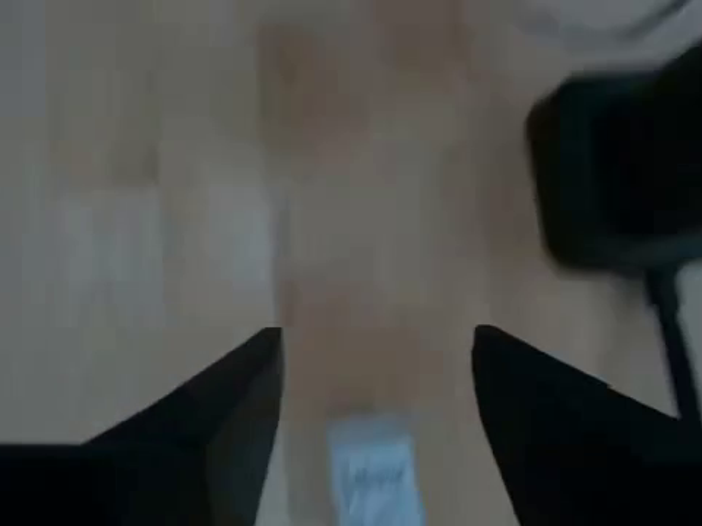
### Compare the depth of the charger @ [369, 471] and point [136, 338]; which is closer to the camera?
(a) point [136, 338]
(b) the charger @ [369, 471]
b

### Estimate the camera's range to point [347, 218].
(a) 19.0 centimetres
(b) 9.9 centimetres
a

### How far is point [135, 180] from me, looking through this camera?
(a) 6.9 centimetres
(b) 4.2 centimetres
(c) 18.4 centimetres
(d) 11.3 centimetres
c

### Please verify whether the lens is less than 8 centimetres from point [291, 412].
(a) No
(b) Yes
a

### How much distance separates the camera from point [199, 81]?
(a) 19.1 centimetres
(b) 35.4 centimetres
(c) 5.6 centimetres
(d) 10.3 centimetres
a

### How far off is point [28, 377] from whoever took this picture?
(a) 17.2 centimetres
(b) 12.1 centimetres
a

